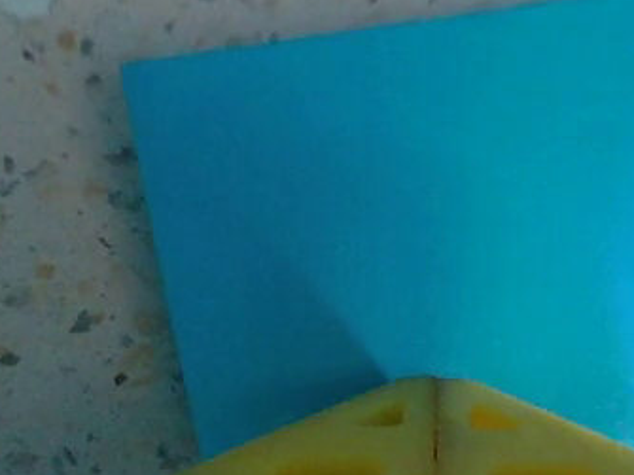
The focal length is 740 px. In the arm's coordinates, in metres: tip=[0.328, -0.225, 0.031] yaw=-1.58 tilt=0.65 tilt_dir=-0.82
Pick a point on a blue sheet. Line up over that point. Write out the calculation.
Blue sheet: at (566, 203)
Where the gripper would land: (380, 379)
Error right in the image ≈ 0.027 m
Error up in the image ≈ 0.025 m
Image right, in the arm's axes = (cos(yaw), sin(yaw)) = (cos(-1.58), sin(-1.58)) = (-0.009, -1.000)
Image up, in the arm's axes = (-sin(yaw), cos(yaw)) = (1.000, -0.009)
Move = error right * image right + error up * image up = 0.027 * (-0.009, -1.000) + 0.025 * (1.000, -0.009) = (0.025, -0.027) m
Goal = tip + move = (0.328, -0.225) + (0.025, -0.027) = (0.353, -0.252) m
Distance to move = sqrt(0.025^2 + (-0.027)^2) = 0.037 m
Already lined up (within 0.02 m)? 0.037 >= 0.02, so no
